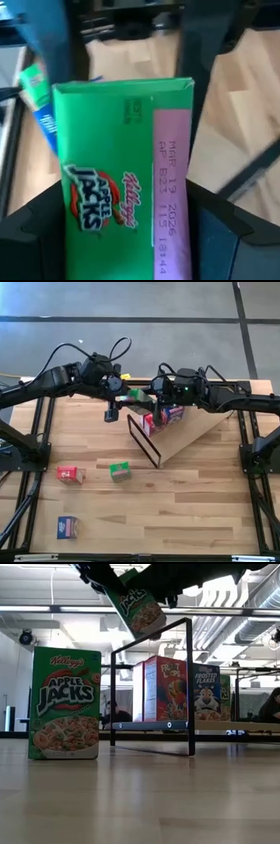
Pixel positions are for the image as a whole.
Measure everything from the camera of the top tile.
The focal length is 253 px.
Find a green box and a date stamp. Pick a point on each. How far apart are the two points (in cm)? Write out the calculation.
Green box: pixel (124, 171), depth ≈ 7.6 cm
Date stamp: pixel (170, 194), depth ≈ 7.6 cm
Gap across the image ≈ 1.6 cm
Depth gap = 7.6 - 7.6 = 0.0 cm
Distance = sqrt(gap across the image^2 + depth gap^2) = sqrt(1.6^2 + 0.0^2) = 1.6 cm
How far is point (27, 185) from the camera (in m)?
0.459
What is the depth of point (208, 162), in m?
0.359
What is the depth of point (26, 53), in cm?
61.4
